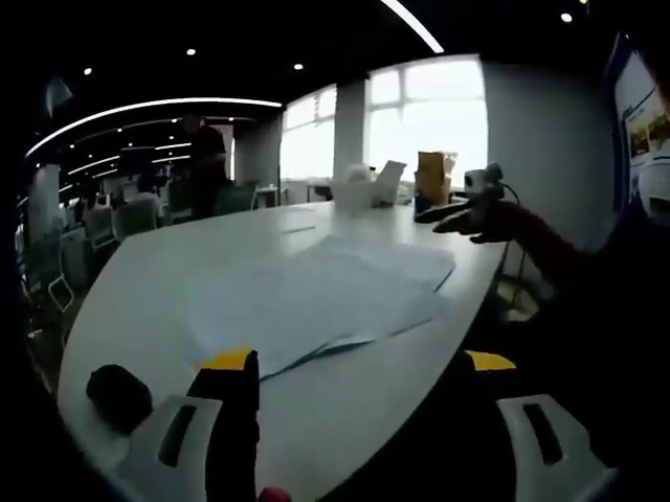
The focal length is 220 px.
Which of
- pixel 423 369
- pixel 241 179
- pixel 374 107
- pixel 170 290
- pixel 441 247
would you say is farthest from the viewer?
pixel 241 179

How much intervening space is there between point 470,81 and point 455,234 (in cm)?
242.6

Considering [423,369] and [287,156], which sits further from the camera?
[287,156]

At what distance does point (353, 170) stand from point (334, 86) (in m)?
1.985

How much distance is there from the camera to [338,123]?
315.3 cm

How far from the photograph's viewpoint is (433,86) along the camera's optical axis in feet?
6.765

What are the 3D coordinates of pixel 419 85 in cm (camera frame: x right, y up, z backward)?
(86.9, 218.5, -218.6)

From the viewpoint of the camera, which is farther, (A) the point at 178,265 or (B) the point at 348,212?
(B) the point at 348,212

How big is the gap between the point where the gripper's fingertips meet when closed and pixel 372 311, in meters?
0.161

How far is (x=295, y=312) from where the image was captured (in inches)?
10.64

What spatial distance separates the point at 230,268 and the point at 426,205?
3.013 ft

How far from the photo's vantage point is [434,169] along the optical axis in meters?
1.572

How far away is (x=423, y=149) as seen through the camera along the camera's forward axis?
240.2 centimetres

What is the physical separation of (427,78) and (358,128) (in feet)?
4.185

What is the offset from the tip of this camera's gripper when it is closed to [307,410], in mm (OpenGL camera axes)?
(-33, -73, -13)

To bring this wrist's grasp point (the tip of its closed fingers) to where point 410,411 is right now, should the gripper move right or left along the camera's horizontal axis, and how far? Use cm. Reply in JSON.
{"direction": "right", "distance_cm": 4.8}

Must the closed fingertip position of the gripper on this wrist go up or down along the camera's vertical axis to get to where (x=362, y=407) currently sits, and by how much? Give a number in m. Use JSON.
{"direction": "down", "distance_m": 0.072}

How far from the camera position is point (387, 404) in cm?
14.5

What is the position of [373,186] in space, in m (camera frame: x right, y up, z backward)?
(0.118, 0.378, -1.238)

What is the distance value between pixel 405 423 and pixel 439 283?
264 millimetres

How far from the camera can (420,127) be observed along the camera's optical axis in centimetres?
235.2

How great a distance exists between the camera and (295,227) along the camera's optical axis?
0.731 metres

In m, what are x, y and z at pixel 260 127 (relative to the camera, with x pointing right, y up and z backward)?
(-2.525, 3.402, -4.932)

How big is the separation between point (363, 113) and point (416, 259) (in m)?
3.097

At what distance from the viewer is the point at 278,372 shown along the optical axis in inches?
6.79

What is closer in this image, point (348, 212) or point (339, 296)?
point (339, 296)

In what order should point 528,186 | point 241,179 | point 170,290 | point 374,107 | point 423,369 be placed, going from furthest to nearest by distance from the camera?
point 241,179 → point 374,107 → point 528,186 → point 170,290 → point 423,369
